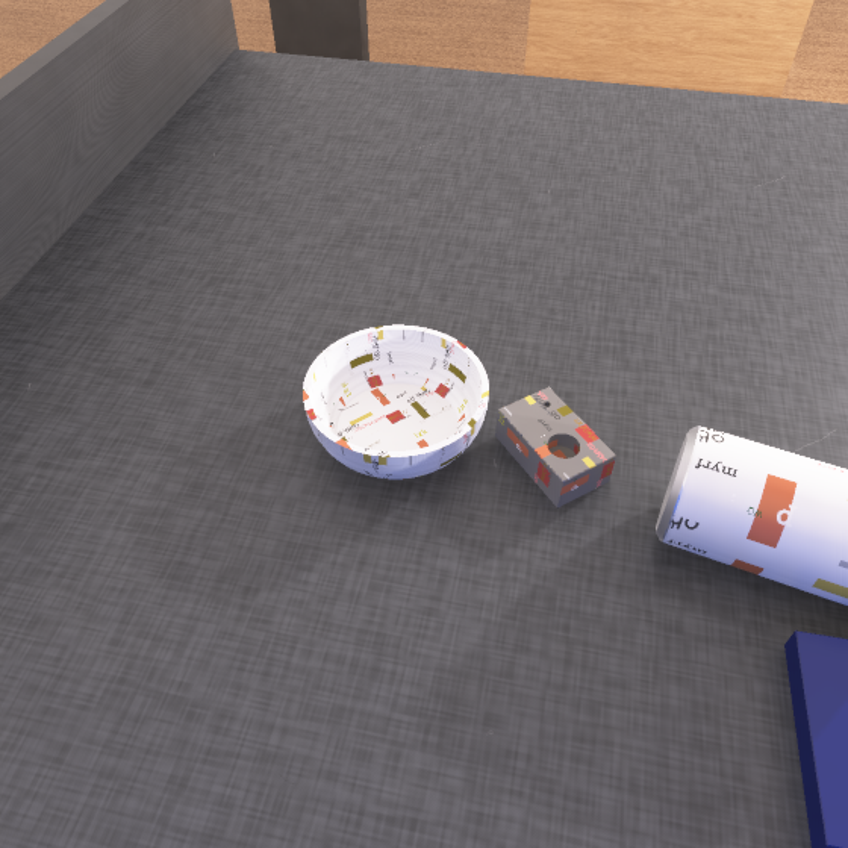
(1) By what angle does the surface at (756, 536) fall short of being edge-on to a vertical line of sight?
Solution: About 24 degrees
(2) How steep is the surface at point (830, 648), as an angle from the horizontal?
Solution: About 0 degrees
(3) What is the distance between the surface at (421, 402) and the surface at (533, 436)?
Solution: About 3 inches
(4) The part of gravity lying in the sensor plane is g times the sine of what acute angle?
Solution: About 42 degrees
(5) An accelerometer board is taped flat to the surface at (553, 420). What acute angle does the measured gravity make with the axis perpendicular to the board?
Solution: About 0 degrees
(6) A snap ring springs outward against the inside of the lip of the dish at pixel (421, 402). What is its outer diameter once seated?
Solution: About 4 inches
